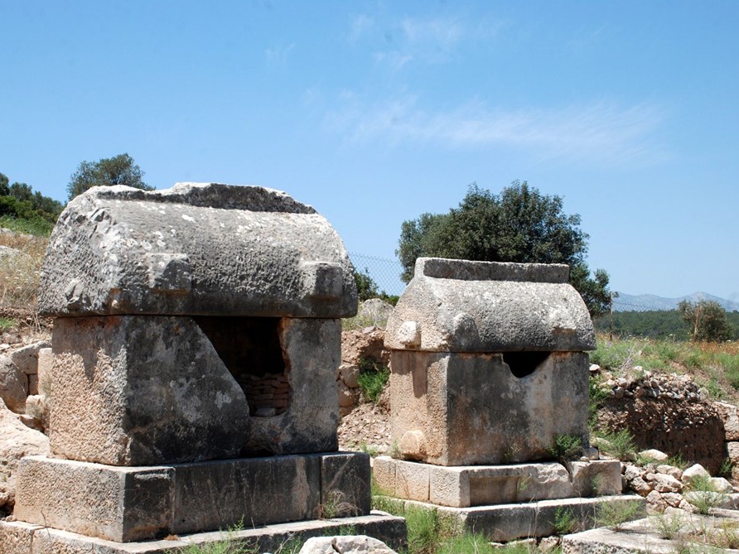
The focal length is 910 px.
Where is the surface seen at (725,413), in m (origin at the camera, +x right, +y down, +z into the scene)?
(4.47, 1.72, 11.47)

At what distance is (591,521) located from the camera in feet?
23.1

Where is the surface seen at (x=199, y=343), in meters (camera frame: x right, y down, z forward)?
(-0.88, 0.34, 4.70)

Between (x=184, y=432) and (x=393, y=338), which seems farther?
(x=393, y=338)

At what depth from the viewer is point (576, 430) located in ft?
24.2

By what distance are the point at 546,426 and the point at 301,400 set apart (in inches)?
107

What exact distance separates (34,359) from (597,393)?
18.9ft

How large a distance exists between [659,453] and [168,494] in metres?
6.36

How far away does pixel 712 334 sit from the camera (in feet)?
90.2

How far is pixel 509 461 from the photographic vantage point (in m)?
6.94

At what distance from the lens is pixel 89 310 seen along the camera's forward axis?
178 inches

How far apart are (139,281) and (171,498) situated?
1064 millimetres

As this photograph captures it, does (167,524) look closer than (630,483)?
Yes

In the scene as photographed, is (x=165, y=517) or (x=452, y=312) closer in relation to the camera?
(x=165, y=517)

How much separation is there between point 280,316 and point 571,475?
322cm

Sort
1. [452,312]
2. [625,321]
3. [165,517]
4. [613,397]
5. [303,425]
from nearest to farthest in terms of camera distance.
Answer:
[165,517] → [303,425] → [452,312] → [613,397] → [625,321]

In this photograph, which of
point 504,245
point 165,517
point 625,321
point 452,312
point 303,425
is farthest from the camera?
point 625,321

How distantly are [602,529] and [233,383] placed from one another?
286 centimetres

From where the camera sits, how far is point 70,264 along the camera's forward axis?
4.75 meters

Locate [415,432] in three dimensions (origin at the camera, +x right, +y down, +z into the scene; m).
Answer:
(0.35, 1.18, 6.90)

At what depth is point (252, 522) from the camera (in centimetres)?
470

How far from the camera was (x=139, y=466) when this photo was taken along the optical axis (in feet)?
14.5

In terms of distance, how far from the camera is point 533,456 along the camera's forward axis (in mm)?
7115
